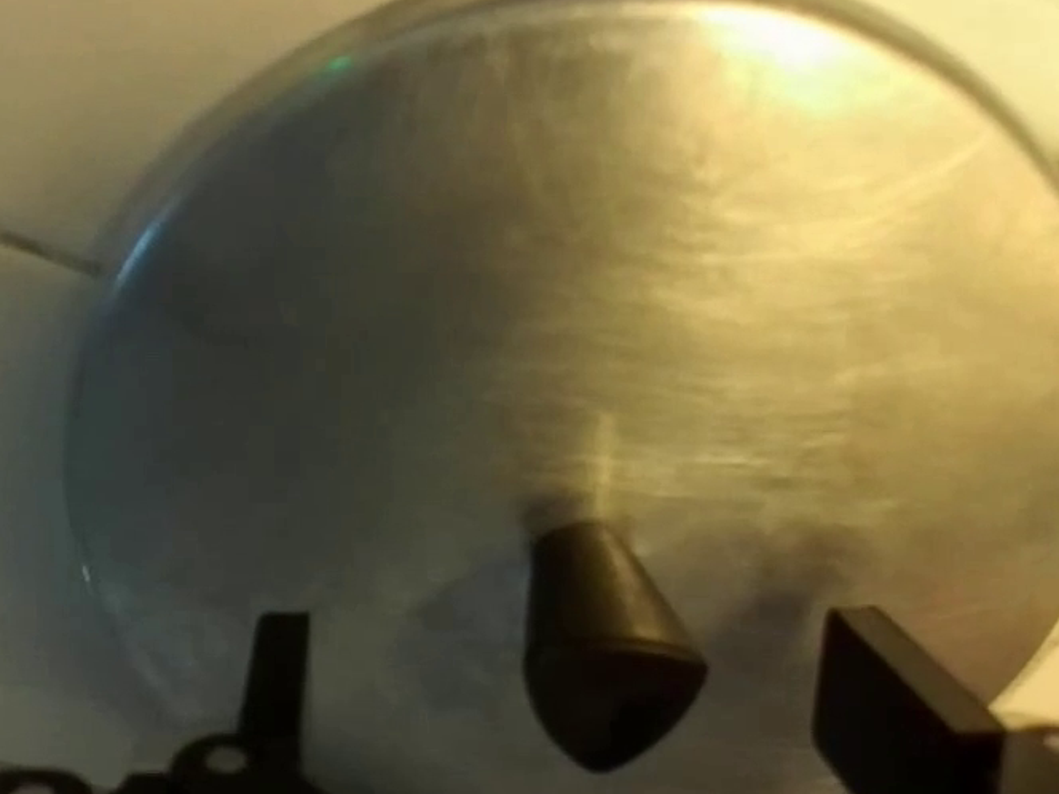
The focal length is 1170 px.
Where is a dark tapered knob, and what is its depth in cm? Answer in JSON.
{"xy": [608, 641], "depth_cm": 13.5}
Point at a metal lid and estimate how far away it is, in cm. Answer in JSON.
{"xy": [608, 292], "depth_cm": 14.6}
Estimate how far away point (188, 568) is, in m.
0.175
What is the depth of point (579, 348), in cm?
15.0
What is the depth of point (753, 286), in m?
0.146
